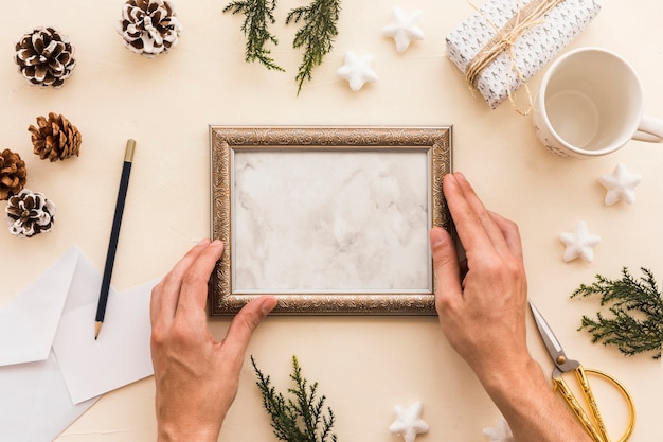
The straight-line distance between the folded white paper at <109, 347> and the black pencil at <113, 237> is 9.6 cm.
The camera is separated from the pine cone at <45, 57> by 66.4 cm.
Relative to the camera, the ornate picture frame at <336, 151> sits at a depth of 68.3 cm.
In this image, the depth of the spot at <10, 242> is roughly 69.1 cm.
